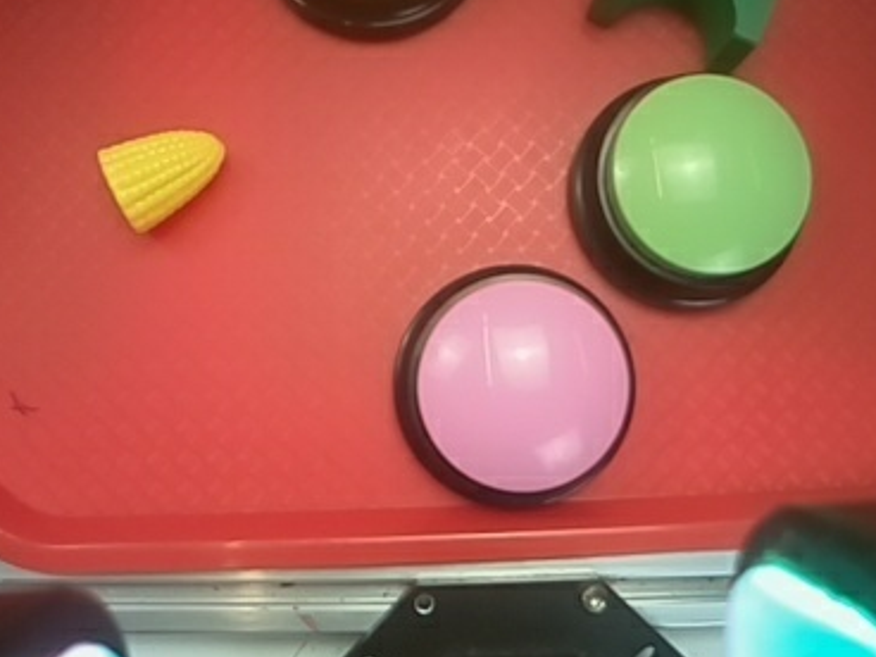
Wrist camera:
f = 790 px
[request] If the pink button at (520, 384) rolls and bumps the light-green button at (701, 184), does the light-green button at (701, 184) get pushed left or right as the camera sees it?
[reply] right
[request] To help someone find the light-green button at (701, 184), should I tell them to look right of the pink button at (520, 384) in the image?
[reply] yes
